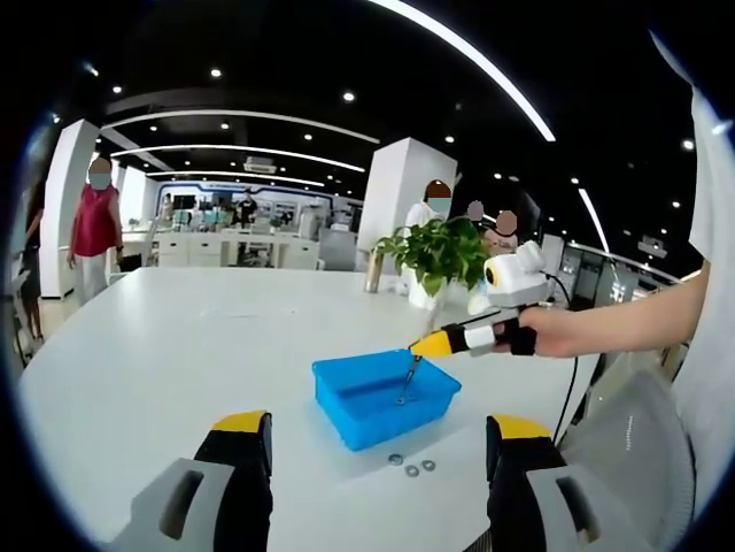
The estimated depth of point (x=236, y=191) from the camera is 4.07 m.
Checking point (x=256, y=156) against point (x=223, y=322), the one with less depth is point (x=223, y=322).
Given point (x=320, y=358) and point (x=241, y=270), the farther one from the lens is point (x=241, y=270).
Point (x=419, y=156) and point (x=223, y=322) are 3.06 m apart.
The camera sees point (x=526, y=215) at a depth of 1.70 m.
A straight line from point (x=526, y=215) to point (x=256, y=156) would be 4.95 m long.
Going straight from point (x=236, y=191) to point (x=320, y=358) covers 5.26 m.
